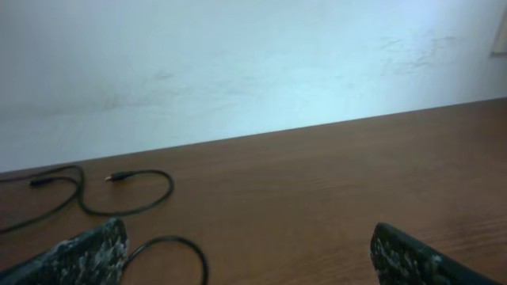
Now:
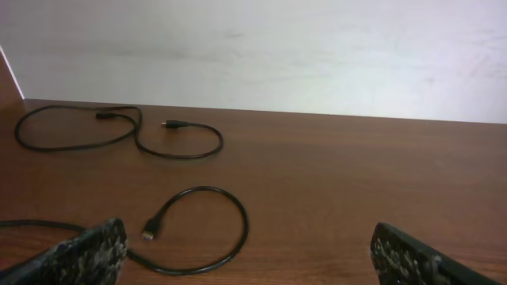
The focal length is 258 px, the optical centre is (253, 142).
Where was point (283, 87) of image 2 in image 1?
[222, 115]
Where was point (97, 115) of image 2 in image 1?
[32, 183]
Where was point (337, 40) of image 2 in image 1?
[262, 65]
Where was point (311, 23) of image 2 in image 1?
[235, 53]
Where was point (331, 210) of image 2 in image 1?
[283, 231]
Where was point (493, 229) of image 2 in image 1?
[417, 212]
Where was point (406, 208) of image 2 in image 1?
[347, 211]
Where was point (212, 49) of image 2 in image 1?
[145, 93]
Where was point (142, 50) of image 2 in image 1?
[71, 106]
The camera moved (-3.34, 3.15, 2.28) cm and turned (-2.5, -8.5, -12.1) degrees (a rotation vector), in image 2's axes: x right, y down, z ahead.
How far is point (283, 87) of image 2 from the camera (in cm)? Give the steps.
Same point in image 1: (222, 115)
Lens distortion: small
With the camera's turn undone = (222, 115) rotated by (2.5, 8.5, 12.1) degrees = (268, 102)
Disparity in x = 268 - 283 = -15 px
Pixels from centre = 268 - 253 = 15 px
Depth = (focal length * move right - pixels from centre * move ahead) / disparity = (258 * (-3.34) - 15 * 2.28) / (-15) = (-861.72 - 34.2) / (-15) = -895.92 / (-15) = 59.7 cm
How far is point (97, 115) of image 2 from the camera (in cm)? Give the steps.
Same point in image 1: (32, 183)
Lens distortion: small
With the camera's turn undone = (32, 183) rotated by (2.5, 8.5, 12.1) degrees = (89, 130)
Disparity in y = 130 - 115 = 15 px
Pixels from centre = 130 - 142 = -12 px
Depth = (focal length * move down - pixels from centre * move ahead) / disparity = (258 * 3.15 - (-12) * 2.28) / 15 = (812.7 - (-27.36)) / 15 = 840.06 / 15 = 56.0 cm
